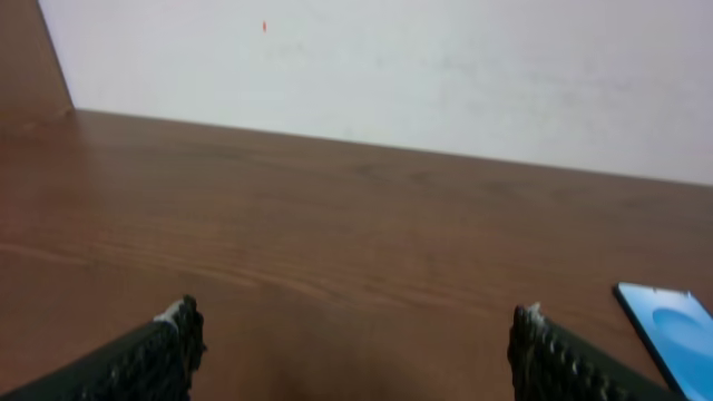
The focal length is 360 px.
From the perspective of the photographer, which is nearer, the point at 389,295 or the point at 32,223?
the point at 389,295

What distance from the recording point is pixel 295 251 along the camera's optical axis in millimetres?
370

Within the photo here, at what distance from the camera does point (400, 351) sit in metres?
0.281

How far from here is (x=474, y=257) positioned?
0.386 m

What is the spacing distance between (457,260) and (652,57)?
17.22 inches

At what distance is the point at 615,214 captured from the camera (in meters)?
0.490

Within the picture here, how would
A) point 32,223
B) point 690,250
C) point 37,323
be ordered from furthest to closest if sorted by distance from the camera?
point 690,250 > point 32,223 > point 37,323

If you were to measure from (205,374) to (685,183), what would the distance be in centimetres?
75.3

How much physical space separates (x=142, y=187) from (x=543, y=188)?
0.549 m

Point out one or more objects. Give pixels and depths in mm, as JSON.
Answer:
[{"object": "phone", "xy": [667, 333], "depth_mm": 308}]

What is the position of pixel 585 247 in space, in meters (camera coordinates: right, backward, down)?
(0.263, -0.418, 0.054)

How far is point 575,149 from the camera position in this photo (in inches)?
23.38

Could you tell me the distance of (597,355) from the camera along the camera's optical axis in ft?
0.226

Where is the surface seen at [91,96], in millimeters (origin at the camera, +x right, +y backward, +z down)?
(-466, -623, -182)

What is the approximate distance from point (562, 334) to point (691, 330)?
351mm

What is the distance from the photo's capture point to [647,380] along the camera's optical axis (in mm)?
62

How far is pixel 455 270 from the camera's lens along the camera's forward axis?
14.42 inches

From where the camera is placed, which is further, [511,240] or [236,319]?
[511,240]
